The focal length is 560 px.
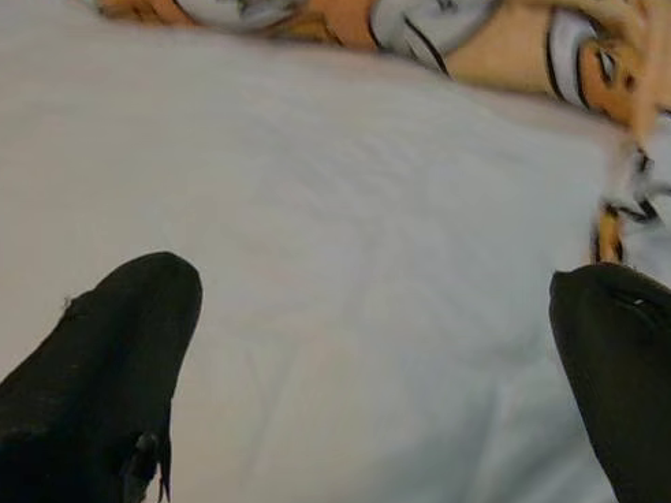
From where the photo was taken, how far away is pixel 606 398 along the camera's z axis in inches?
3.27

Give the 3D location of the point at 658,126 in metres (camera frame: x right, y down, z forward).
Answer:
(0.231, -0.089, 0.396)

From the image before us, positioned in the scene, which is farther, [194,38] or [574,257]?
[194,38]

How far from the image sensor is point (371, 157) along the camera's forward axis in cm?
43.6

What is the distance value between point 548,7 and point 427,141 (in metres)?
0.16

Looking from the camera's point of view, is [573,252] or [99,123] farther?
[99,123]

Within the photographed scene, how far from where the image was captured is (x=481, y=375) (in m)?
0.32

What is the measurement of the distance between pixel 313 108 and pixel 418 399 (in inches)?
11.15

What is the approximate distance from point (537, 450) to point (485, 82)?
12.41 inches

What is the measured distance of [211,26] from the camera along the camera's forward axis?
595 mm

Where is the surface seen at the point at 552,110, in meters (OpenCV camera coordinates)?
(0.183, -0.119, 0.467)

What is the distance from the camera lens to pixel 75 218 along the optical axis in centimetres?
39.3

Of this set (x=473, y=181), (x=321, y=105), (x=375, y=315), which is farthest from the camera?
(x=321, y=105)

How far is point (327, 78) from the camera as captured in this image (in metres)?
0.52

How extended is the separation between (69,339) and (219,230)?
0.32 m

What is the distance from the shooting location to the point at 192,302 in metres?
0.10

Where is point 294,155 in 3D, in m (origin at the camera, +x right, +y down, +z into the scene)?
(-0.032, -0.076, 0.440)

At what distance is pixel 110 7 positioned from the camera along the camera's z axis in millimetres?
635

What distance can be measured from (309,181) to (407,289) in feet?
0.40

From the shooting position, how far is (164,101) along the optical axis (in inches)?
19.73

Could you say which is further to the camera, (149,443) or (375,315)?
(375,315)

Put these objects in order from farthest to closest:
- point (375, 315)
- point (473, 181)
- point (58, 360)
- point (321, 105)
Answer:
point (321, 105) → point (473, 181) → point (375, 315) → point (58, 360)

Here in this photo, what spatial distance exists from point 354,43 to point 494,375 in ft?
1.20
